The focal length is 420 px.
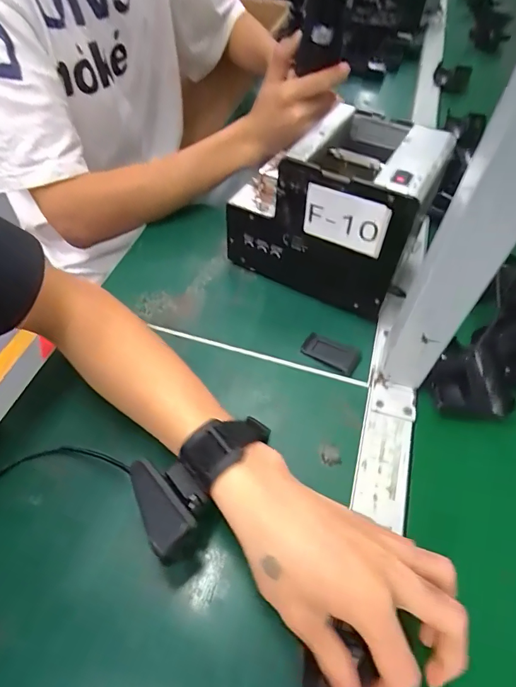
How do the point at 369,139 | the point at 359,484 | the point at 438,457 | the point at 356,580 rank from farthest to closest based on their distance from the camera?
the point at 369,139 → the point at 438,457 → the point at 359,484 → the point at 356,580

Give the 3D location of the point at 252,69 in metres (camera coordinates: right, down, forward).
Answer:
(-0.009, -0.441, 0.684)

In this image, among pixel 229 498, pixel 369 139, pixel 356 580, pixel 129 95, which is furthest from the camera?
pixel 129 95

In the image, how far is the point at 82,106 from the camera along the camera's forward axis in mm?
541

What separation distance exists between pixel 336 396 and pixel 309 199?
18.1 cm

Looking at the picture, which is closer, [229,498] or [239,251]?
[229,498]

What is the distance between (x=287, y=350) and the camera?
0.416 m

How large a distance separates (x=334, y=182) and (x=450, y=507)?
1.014 feet

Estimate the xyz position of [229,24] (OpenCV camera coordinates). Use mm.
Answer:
(-47, -536, 715)

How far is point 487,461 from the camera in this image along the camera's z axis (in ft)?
1.220

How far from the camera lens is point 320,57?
0.458 metres

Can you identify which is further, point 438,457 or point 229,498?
point 438,457

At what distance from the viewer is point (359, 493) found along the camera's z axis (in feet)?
1.136

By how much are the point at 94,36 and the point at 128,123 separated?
12.8 cm

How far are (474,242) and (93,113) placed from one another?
516 mm

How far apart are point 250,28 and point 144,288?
51.8 centimetres

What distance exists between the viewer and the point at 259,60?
2.164 feet

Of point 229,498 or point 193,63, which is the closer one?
point 229,498

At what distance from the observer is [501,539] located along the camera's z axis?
0.382 metres

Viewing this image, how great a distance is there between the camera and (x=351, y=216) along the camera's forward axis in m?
0.369

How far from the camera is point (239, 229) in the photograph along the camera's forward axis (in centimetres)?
44.7

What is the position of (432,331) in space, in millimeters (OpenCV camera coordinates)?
(139, -9, 338)

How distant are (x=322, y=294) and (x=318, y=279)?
0.068 feet
